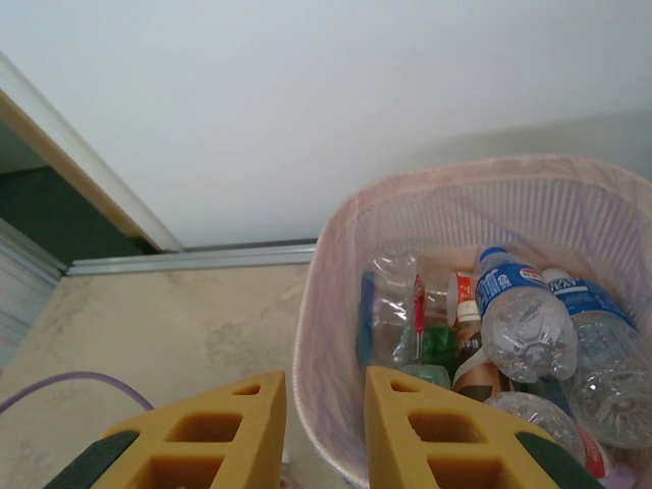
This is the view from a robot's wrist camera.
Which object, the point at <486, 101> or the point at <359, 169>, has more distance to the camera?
the point at <359, 169>
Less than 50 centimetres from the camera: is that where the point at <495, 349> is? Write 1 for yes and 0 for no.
1
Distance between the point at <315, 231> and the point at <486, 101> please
around 40.1 centimetres
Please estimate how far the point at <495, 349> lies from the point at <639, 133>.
around 43.1 centimetres
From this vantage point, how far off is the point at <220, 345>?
around 66.5 centimetres
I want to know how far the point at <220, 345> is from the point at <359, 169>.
around 36.9 centimetres
